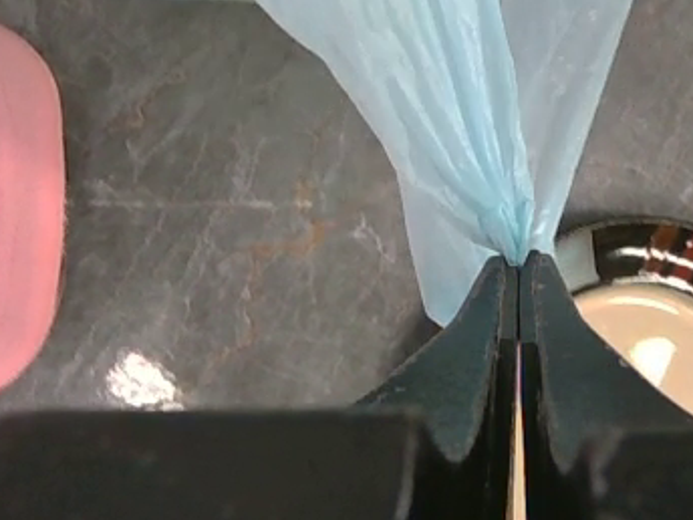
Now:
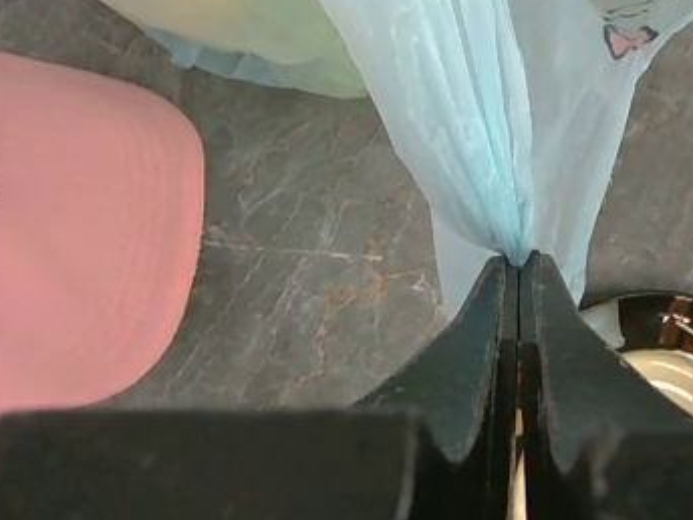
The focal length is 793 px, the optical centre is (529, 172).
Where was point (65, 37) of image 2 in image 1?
out of view
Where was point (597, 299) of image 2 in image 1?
[569, 226]
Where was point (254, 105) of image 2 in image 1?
[135, 29]
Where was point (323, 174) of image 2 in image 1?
[231, 108]
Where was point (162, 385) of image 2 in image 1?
[56, 373]
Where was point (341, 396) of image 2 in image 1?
[275, 367]
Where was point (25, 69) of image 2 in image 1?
out of view
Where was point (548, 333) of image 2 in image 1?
on the gripper
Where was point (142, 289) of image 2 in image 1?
out of view
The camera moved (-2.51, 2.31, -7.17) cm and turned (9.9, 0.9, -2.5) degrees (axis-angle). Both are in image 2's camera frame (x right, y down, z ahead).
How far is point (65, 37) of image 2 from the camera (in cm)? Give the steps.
Same point in image 1: out of view, so can't triangulate
Estimated depth ~ 35.6 cm
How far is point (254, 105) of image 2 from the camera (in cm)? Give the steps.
Same point in image 1: (135, 29)
Lens distortion: small
Corrected for the turn = (135, 29) rotated by (-9.9, -0.9, 2.5) degrees = (130, 150)
Shift in x = 130 - 254 = -124 px
Pixels from centre = 130 - 529 = -399 px
Depth = (focal length * move right - pixels from centre * move ahead) / shift = (793 * (-2.51) - (-399) * (-7.17)) / (-124) = (-1990.43 - 2860.83) / (-124) = -4851.26 / (-124) = 39.1 cm
